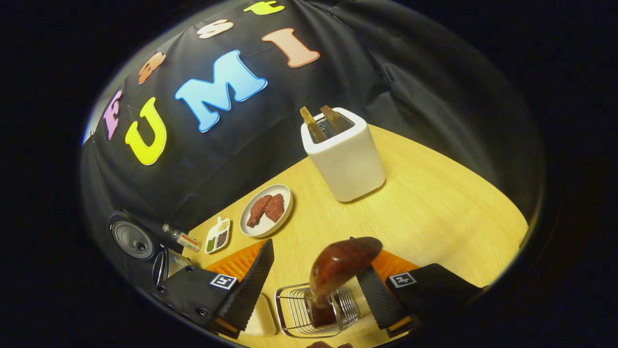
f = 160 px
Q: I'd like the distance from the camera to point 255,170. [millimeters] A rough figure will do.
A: Around 661 mm.
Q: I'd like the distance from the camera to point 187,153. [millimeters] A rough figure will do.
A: Around 527 mm.
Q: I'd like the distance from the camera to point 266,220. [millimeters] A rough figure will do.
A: Around 417 mm.
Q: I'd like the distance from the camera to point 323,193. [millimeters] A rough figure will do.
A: Around 392 mm.
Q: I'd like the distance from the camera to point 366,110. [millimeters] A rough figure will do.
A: Around 683 mm.
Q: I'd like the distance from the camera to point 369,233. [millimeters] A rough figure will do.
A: Around 245 mm.
